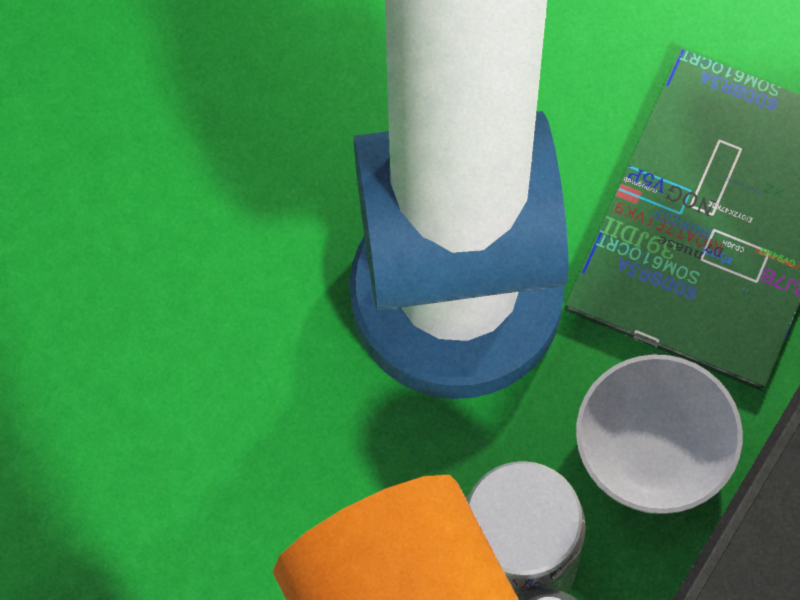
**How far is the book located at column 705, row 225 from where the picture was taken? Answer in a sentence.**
Its depth is about 1.65 m.

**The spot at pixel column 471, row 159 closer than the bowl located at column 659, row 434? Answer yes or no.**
yes

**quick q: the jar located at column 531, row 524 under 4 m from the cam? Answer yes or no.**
yes

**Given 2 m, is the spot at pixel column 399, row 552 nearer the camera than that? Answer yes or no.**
yes

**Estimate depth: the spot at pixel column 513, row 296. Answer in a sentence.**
That's 1.58 m.

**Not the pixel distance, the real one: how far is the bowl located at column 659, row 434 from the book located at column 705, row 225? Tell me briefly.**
Roughly 0.15 m.

